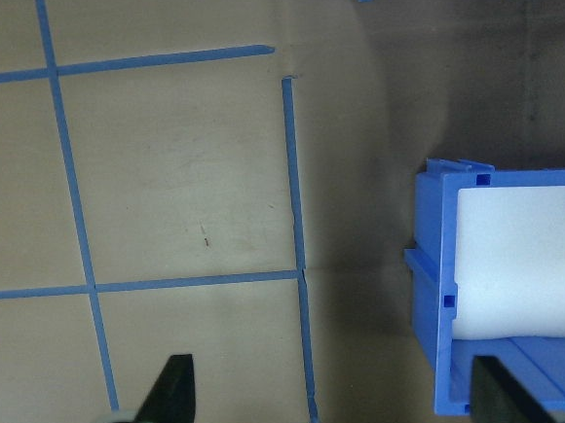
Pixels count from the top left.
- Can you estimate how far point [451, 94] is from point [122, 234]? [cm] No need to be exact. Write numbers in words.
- thirty-eight centimetres
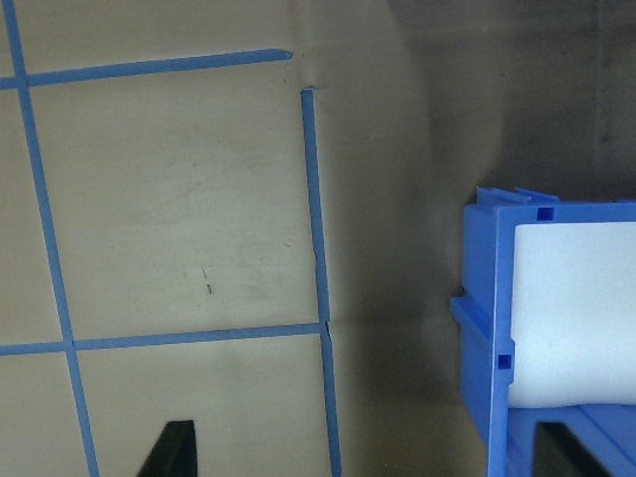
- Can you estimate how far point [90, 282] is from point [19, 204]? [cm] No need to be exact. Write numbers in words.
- nine centimetres
